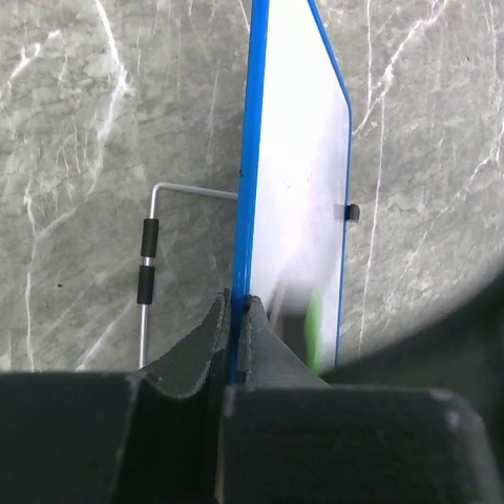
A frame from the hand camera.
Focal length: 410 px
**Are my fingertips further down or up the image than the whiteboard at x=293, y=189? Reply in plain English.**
The fingertips are further down in the image.

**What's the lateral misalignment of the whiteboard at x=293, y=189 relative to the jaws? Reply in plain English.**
To line the gripper up with the whiteboard at x=293, y=189, it needs to move 22mm right.

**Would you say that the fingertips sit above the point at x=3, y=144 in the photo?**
No.

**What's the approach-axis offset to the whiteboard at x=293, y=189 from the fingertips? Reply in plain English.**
Moving straight along its axis, the tool tip reaches the level of the whiteboard at x=293, y=189 after 67mm.

